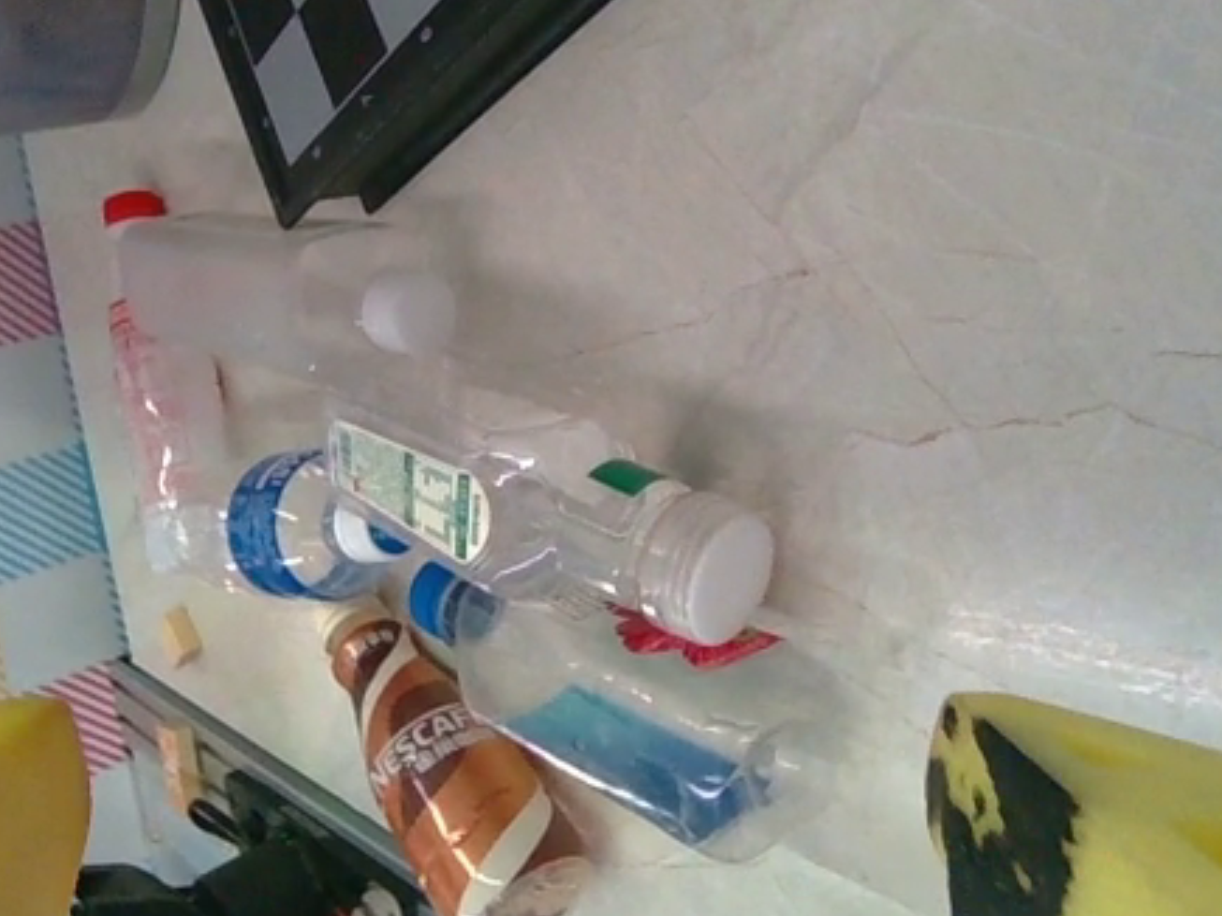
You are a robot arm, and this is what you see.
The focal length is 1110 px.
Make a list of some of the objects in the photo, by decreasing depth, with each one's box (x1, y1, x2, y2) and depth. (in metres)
1. small wooden block: [160, 607, 202, 669]; 0.709 m
2. clear plastic bottle: [104, 191, 407, 601]; 0.445 m
3. clear plastic bottle: [121, 214, 455, 385]; 0.400 m
4. clear plastic bottle: [329, 388, 775, 646]; 0.333 m
5. clear plastic bottle: [407, 565, 812, 863]; 0.293 m

